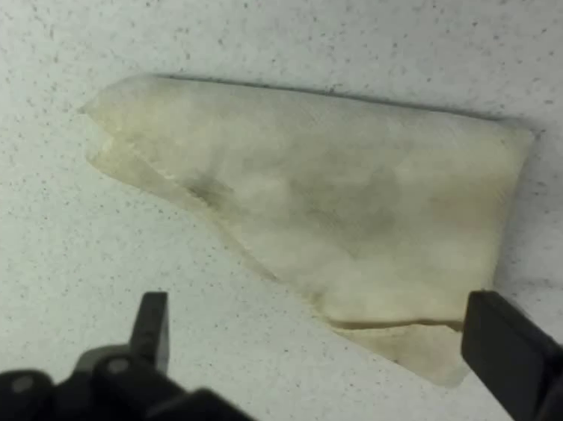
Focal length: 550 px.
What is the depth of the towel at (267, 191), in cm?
29.3
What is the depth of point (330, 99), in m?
0.26
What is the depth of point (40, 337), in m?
0.41
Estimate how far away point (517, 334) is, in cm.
13.2
